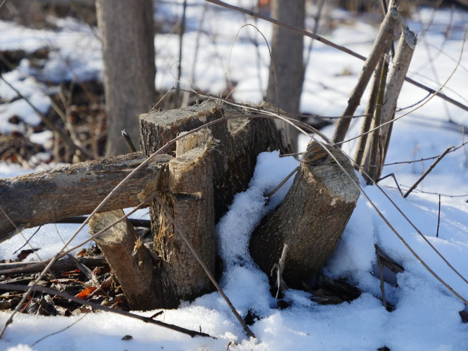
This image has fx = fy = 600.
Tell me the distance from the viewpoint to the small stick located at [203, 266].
roughly 94.7 centimeters
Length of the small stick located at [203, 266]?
roughly 27.0 centimeters
